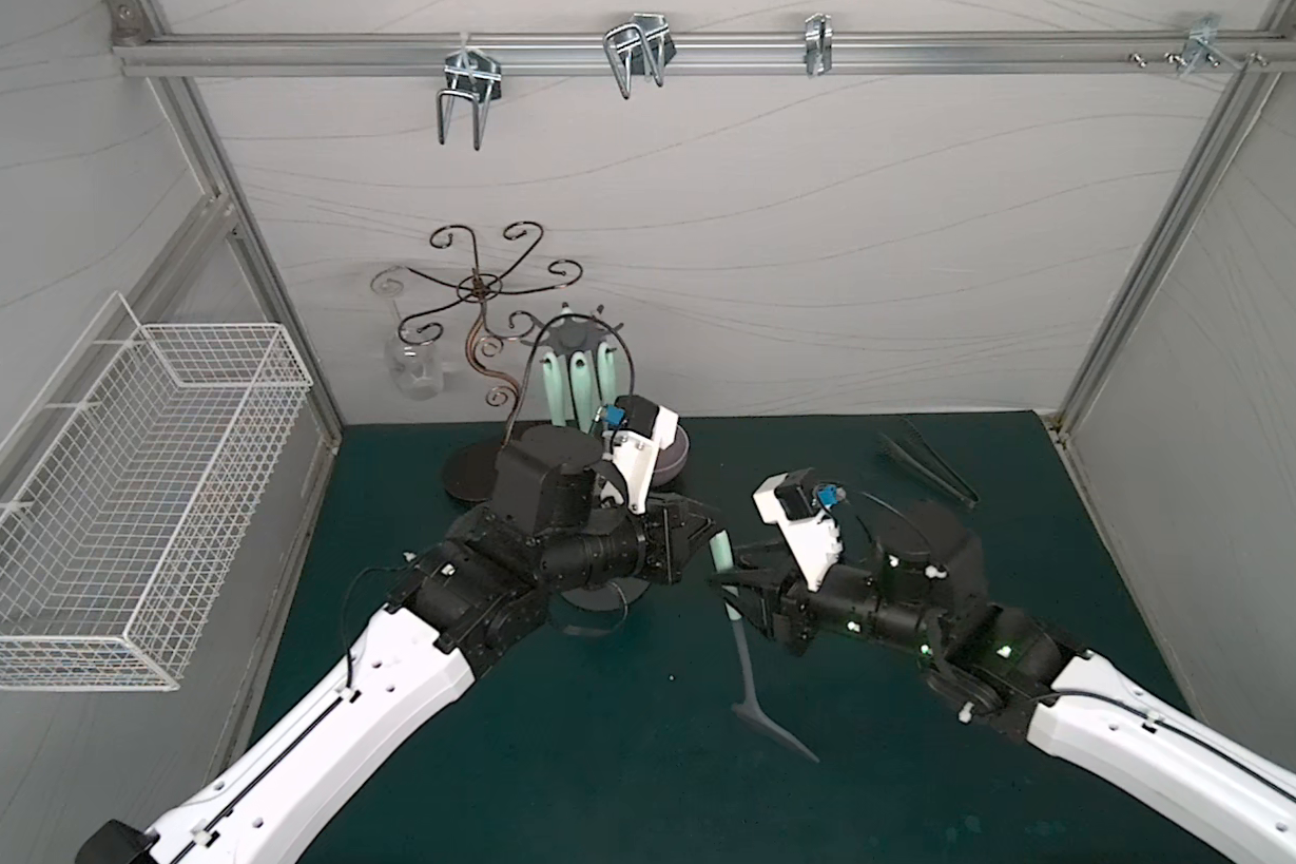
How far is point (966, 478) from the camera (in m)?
1.155
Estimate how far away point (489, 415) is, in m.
1.094
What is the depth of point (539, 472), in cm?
49.8
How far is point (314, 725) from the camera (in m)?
0.436
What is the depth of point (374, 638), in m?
0.476
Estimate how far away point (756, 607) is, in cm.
66.0
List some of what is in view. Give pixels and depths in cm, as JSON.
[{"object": "black tongs", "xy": [950, 483], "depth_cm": 115.9}, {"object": "clear wine glass", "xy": [409, 363], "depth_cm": 100.7}]
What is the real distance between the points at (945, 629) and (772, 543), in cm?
17.5
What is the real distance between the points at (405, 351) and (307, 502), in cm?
35.5
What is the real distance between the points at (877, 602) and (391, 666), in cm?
35.5
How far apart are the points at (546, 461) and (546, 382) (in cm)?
26.0
